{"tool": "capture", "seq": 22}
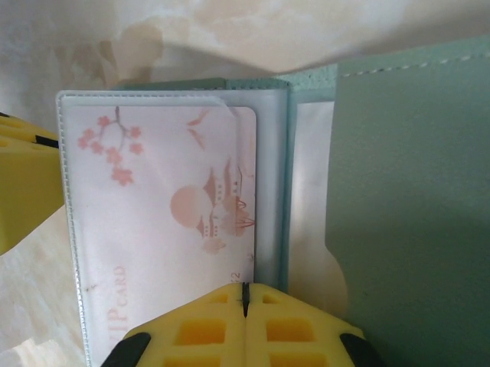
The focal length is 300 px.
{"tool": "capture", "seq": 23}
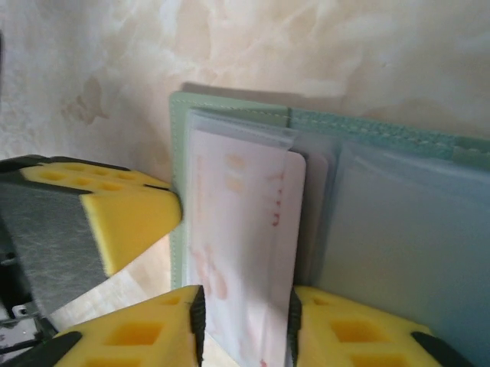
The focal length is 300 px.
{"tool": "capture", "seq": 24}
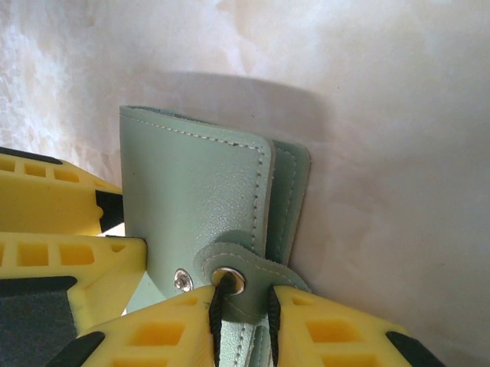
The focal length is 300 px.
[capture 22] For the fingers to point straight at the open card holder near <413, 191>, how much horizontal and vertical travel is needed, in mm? 34 mm right / 45 mm up
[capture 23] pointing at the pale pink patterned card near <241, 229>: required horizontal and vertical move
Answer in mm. 2 mm left / 12 mm up
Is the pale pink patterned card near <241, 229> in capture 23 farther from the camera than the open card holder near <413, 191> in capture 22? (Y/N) Y
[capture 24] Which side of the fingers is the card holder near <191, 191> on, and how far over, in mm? 17 mm left
